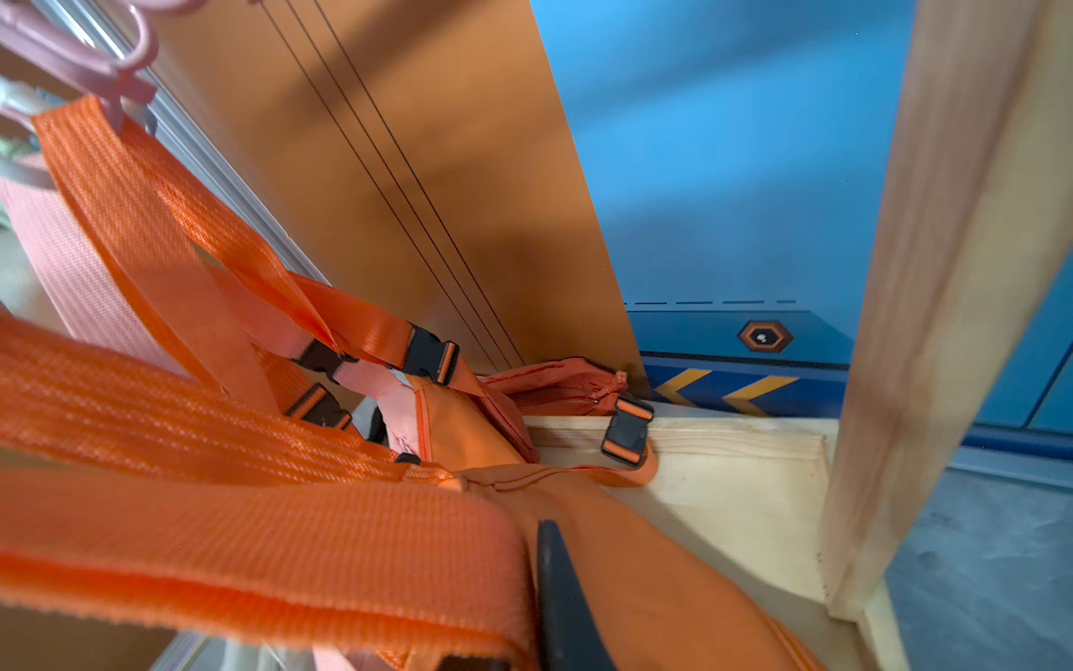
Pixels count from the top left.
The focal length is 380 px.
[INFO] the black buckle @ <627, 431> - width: 4 centimeters
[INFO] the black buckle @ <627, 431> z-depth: 41 centimeters
